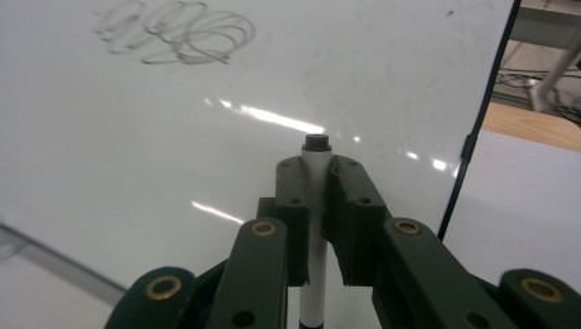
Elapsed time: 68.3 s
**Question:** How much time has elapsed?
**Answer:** 68.3 s

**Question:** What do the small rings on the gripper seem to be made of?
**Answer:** Brass-colored metal.

**Question:** Tell me which of pixel (188, 248) and pixel (529, 41) is more distant from the lens.
**Answer:** pixel (529, 41)

**Question:** Give me the depth of the whiteboard at (137, 137). In cm, please. Number only.
**Answer:** 19

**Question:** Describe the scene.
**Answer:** A black gripper with brass-colored rings holds a white marker with a dark tip in front of a whiteboard. Looping scribbles are drawn at the upper left of the board, and bright light reflects off its glossy surface. On the right, past the board's dark edge, are a pale surface with a wood-toned strip and some cables in the background.

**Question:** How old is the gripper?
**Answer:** Can't tell from the photo.

**Question:** Of pixel (284, 99) and pixel (424, 239), which one is farther from the camera?
**Answer:** pixel (284, 99)

